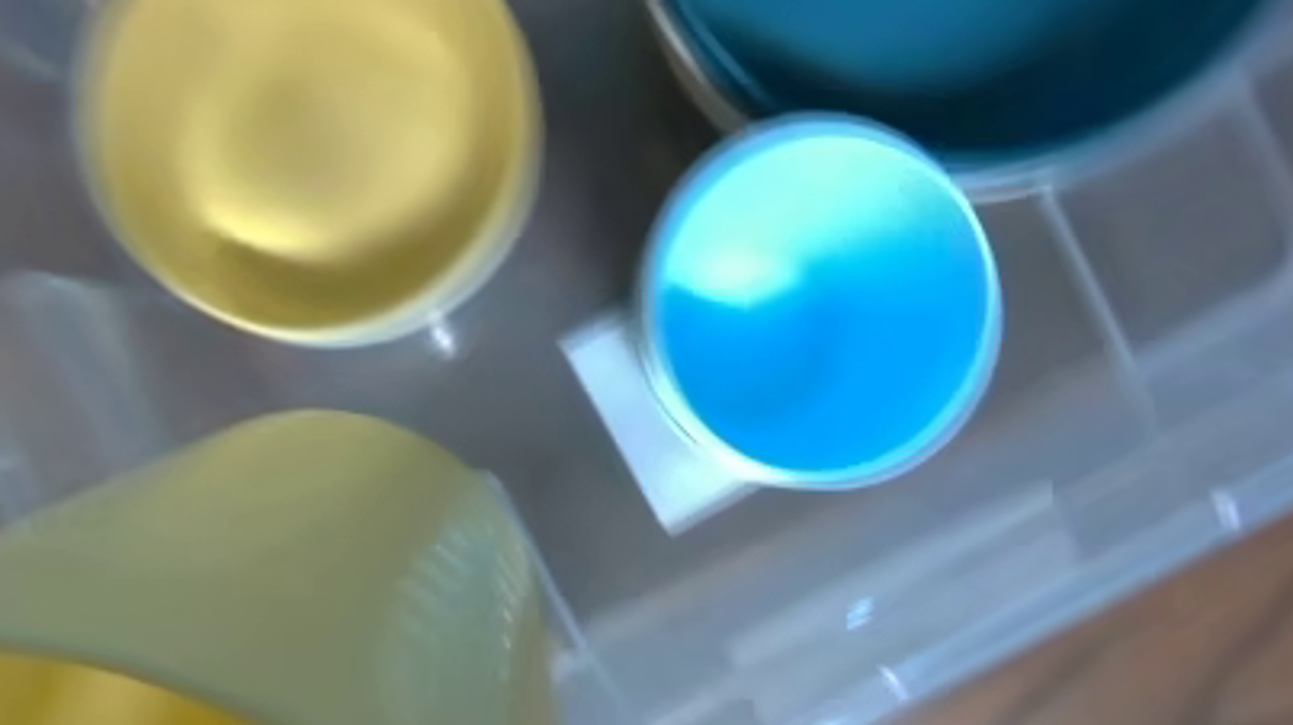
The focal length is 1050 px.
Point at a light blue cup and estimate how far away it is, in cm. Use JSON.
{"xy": [819, 293], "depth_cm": 30.3}
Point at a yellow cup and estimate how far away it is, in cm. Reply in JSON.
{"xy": [306, 101], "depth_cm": 32.2}
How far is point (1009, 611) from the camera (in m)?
0.356
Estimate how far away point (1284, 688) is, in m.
0.358
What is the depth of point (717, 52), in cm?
25.5
